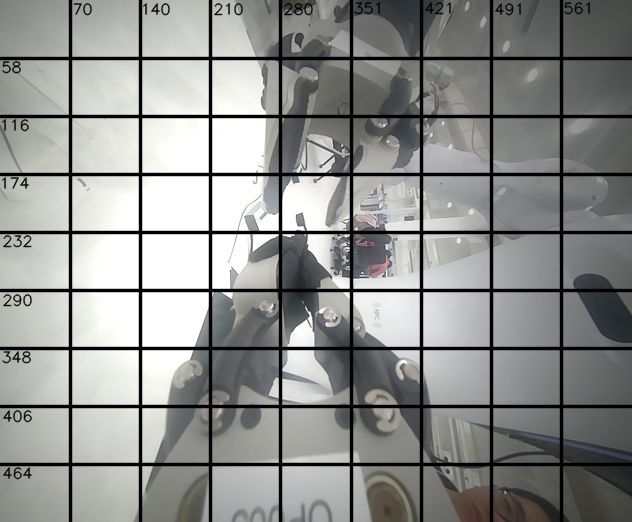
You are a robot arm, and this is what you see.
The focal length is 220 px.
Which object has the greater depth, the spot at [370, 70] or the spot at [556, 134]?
The spot at [556, 134], by depth.
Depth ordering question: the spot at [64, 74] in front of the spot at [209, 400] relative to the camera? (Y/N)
N
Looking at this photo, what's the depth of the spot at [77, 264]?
8.0 in, roughly.
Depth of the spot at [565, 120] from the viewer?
Depth: 131.9 in.
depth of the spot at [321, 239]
That's 135.3 in.
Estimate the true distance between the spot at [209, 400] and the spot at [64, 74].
Around 12.4 in, point to point.
